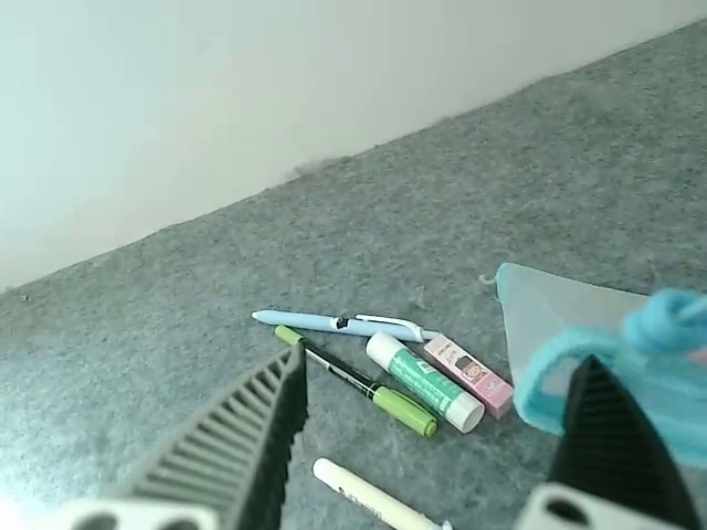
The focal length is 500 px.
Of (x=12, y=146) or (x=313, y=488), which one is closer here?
(x=313, y=488)

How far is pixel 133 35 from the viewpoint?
420mm

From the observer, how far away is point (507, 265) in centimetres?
32.2

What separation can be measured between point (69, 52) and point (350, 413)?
0.367 metres

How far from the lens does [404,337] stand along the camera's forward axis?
0.991 ft

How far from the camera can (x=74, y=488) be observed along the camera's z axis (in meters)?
0.313

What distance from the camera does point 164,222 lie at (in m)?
0.504

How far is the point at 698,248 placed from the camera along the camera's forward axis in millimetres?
294

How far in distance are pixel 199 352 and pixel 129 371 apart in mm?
56

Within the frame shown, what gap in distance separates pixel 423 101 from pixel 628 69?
0.612ft

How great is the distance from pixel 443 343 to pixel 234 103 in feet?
1.067

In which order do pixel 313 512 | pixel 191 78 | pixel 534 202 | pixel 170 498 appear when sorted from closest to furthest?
pixel 170 498 < pixel 313 512 < pixel 534 202 < pixel 191 78

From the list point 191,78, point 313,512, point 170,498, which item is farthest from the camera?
point 191,78

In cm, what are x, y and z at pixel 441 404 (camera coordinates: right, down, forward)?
(4.7, 7.3, 26.6)

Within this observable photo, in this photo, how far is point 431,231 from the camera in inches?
14.16

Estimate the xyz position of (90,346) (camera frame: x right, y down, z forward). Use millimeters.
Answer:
(-205, 61, 392)

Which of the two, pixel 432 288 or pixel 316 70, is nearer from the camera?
pixel 432 288

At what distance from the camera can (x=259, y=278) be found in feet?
1.253

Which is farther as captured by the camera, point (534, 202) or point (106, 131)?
point (106, 131)

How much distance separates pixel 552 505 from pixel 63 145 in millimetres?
500

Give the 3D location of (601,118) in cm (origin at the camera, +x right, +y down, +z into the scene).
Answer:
(19.3, -11.6, 38.8)

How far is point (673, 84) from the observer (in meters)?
0.394

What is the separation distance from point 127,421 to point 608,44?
0.593 m
